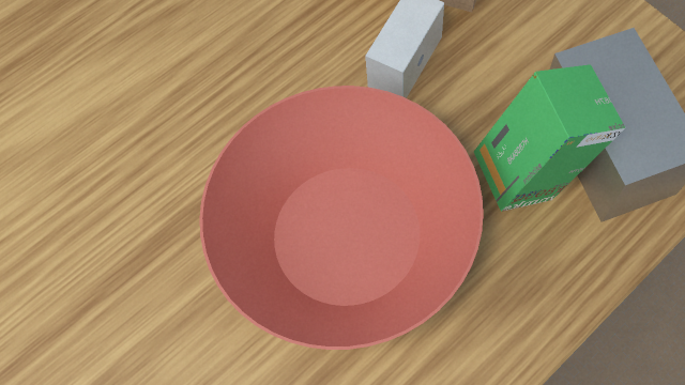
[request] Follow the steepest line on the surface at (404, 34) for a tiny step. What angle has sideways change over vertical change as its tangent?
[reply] 90°
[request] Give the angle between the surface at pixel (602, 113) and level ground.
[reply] 21°
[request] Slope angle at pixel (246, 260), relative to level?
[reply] 52°
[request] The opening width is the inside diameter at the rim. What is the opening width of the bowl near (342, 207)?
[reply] 0.166 m
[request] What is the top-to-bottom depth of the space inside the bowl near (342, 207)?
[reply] 0.047 m
